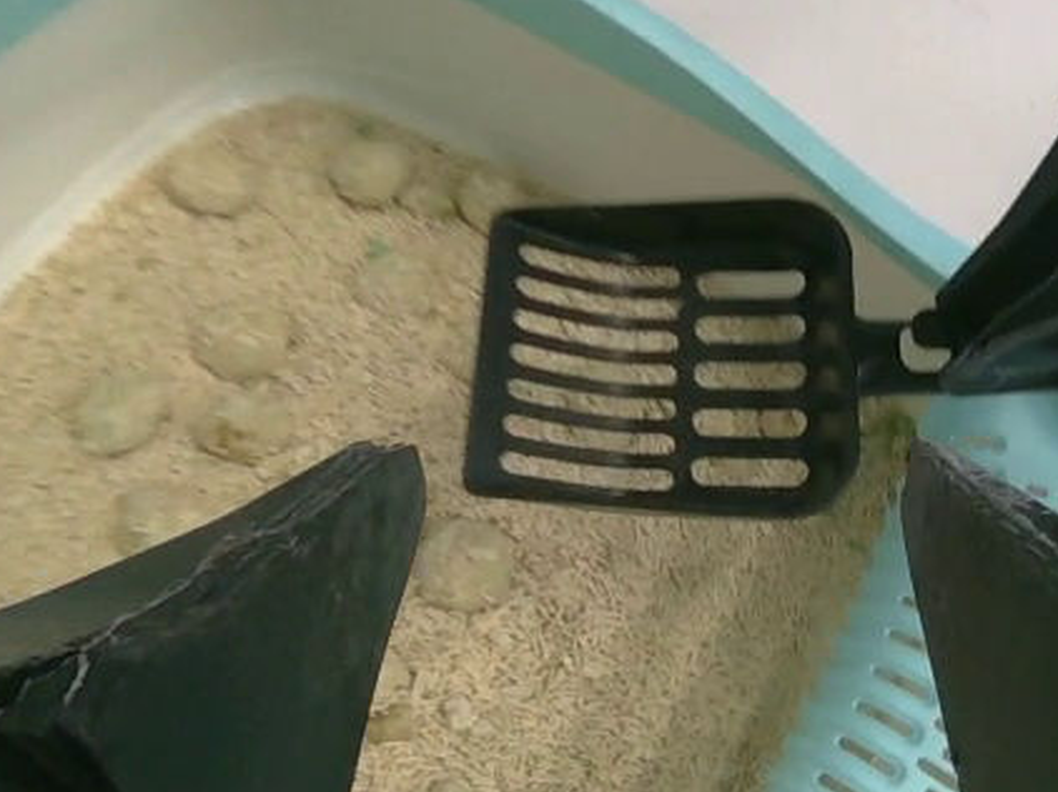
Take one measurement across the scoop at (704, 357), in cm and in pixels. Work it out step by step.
True span ≈ 9.8 cm
Endpoints: (693, 512), (717, 202)
Span in the image = sqrt((717 - 693)^2 + (512 - 202)^2) = 311 px
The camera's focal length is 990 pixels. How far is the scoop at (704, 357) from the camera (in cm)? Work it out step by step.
Distance = focal length * true span / span in the image = 990 * 9.8 / 311 = 31.2 cm
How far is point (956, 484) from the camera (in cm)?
12.3
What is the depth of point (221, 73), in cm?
45.5
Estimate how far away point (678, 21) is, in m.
0.542
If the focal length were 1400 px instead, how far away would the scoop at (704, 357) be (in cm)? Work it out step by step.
Distance = focal length * true span / span in the image = 1400 * 9.8 / 311 = 44.1 cm
